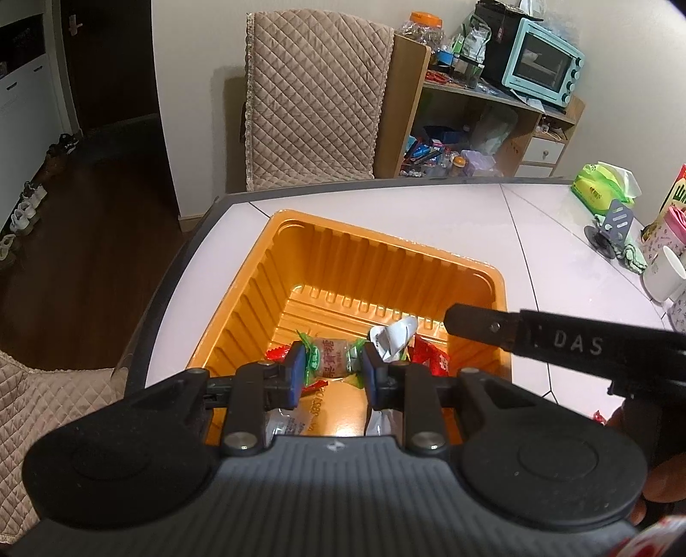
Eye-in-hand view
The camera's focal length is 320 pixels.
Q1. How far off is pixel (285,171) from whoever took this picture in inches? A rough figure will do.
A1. About 39 inches

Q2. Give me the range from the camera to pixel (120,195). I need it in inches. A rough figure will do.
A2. About 58 inches

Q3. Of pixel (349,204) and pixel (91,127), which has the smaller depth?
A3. Pixel (349,204)

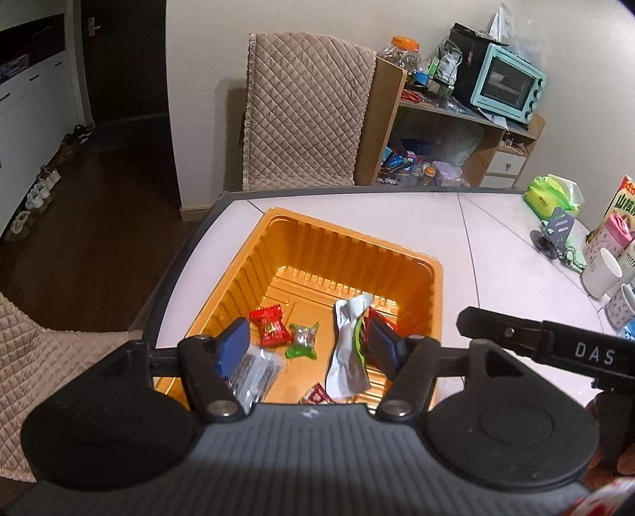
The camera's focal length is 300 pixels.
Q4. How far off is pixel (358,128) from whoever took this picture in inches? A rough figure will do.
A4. About 40 inches

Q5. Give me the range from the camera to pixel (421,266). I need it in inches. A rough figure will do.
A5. About 13 inches

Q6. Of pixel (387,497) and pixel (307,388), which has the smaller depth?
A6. Pixel (387,497)

